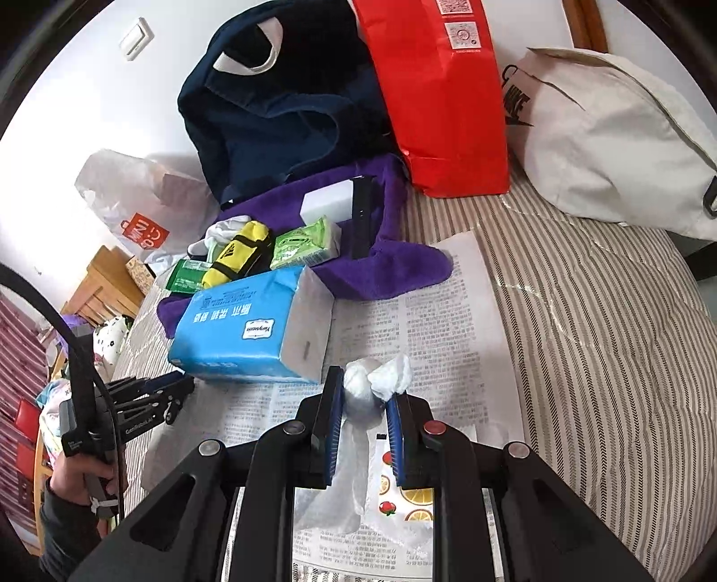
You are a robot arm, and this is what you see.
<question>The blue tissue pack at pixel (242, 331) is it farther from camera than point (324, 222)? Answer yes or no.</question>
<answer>No.</answer>
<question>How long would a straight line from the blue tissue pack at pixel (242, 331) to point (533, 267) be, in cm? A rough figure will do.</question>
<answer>~24cm.</answer>
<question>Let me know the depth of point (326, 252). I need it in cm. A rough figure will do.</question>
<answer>~27cm.</answer>
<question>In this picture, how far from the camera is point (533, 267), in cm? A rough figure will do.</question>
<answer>~20cm.</answer>
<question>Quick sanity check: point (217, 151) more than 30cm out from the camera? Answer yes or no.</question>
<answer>Yes.</answer>
